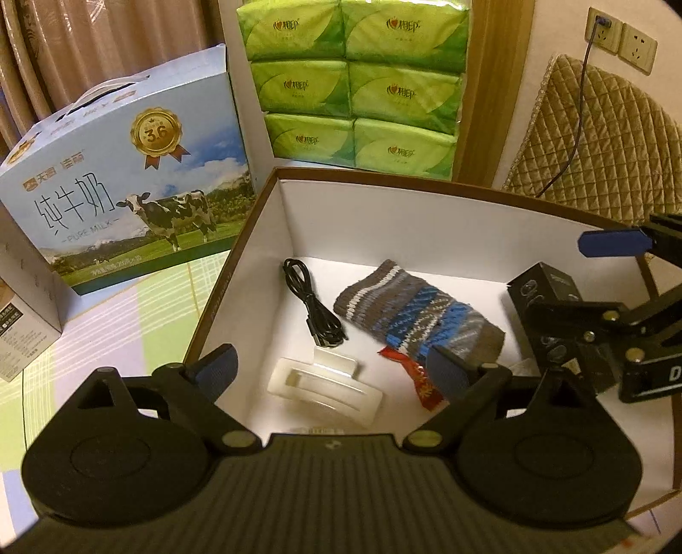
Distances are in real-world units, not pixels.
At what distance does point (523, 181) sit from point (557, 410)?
77.8cm

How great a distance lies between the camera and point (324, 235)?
0.305 meters

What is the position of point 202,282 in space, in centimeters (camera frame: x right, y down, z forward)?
(-14.3, 1.2, 32.8)

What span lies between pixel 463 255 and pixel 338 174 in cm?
14.3

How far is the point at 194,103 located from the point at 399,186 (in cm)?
18.0

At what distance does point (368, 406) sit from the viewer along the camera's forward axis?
22.9cm

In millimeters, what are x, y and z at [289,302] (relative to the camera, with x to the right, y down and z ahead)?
(-42, 31, 307)

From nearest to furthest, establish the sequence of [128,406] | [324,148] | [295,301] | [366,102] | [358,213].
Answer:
[128,406] < [358,213] < [295,301] < [366,102] < [324,148]

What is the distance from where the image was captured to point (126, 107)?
0.625 ft

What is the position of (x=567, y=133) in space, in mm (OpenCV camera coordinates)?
(513, -301, 503)

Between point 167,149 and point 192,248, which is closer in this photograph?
point 167,149

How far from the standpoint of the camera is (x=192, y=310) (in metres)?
0.308

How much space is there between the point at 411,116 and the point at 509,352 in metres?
0.280

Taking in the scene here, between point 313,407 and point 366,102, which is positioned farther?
point 366,102

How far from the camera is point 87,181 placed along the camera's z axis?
8.70 inches

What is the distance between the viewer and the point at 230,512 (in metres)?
0.039

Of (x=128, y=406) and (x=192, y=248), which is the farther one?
(x=192, y=248)

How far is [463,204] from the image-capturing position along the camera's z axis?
239 millimetres

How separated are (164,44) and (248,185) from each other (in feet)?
3.266

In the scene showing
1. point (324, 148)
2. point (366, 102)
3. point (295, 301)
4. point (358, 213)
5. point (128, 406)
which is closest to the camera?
point (128, 406)

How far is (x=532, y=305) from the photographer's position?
0.436ft

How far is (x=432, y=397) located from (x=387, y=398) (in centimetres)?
3.9

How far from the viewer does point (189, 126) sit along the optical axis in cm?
22.6
